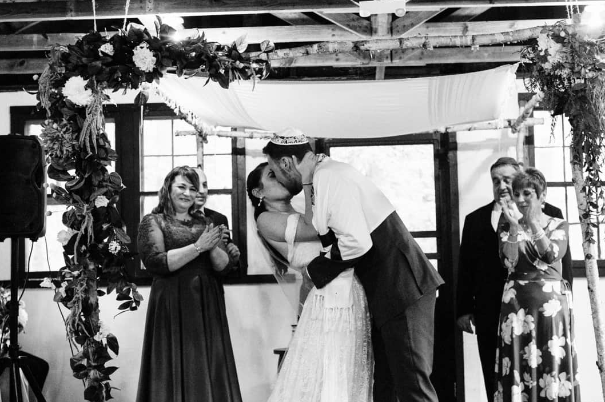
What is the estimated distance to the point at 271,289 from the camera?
663 cm

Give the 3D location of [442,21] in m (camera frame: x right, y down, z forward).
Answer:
(1.06, -1.35, 6.27)

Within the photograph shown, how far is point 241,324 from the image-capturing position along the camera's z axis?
21.8 ft

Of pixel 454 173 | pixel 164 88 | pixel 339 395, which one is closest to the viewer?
pixel 339 395

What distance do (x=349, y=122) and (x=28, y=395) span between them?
10.00 feet

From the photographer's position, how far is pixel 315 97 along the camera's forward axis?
552 centimetres

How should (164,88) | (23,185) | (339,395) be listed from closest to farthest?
(339,395) → (23,185) → (164,88)

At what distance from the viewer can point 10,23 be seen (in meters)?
6.48

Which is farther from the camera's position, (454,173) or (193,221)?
(454,173)

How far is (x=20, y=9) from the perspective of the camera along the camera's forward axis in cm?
545

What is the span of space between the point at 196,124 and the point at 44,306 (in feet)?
7.36

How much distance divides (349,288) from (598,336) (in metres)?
1.26

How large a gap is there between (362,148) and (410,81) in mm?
1313

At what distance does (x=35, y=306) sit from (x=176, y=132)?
6.72 feet

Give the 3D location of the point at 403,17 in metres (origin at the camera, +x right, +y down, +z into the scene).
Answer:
(0.73, -1.31, 5.97)

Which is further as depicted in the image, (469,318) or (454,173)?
(454,173)

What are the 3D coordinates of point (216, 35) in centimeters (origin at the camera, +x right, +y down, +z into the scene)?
(-57, -111, 565)

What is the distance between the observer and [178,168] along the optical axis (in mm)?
5180

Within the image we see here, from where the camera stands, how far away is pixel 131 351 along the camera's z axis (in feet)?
21.7

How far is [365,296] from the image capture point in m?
3.85

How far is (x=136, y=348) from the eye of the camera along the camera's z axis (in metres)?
6.62

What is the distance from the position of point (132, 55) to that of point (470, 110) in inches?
95.0

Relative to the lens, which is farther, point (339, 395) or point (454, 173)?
point (454, 173)
